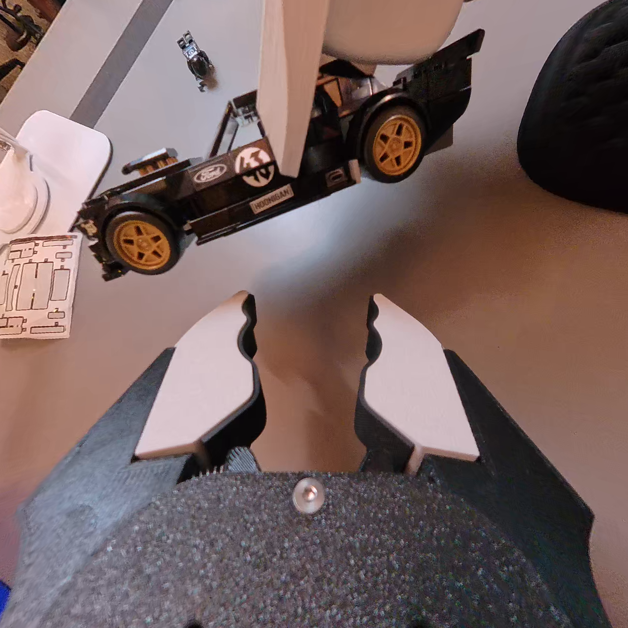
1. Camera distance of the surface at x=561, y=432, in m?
About 0.142 m.
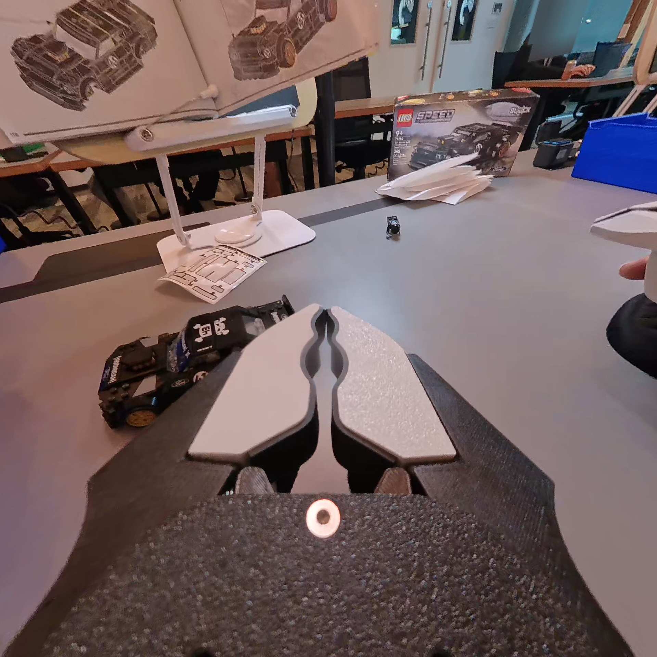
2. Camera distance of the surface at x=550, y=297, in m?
About 0.297 m.
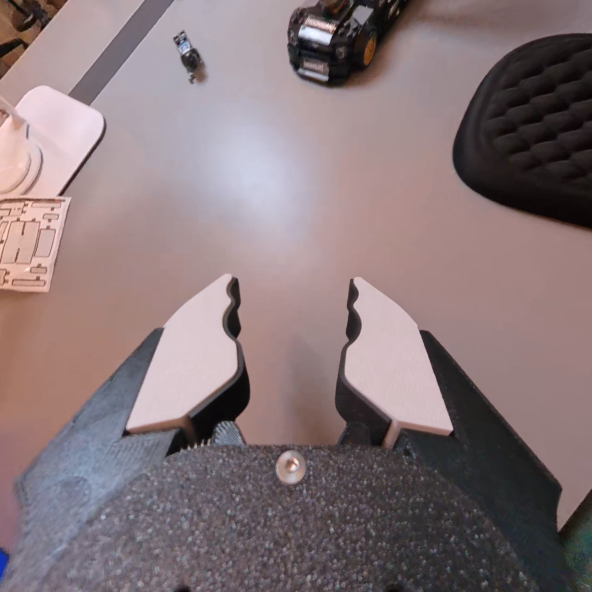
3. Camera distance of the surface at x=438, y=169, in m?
About 0.192 m.
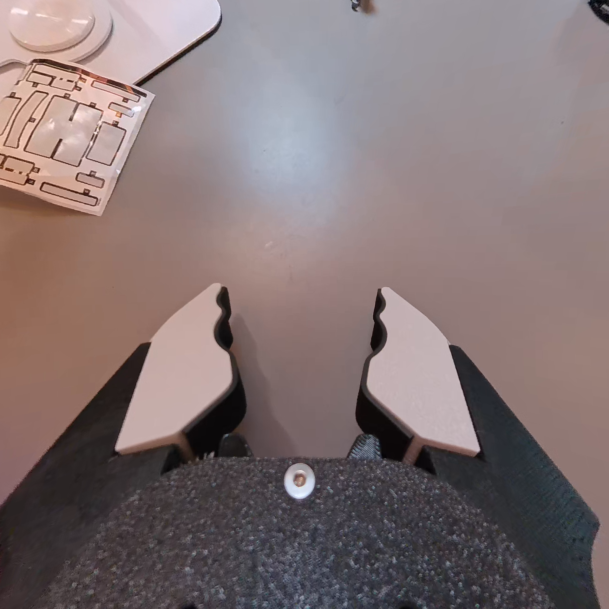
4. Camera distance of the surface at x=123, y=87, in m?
About 0.191 m.
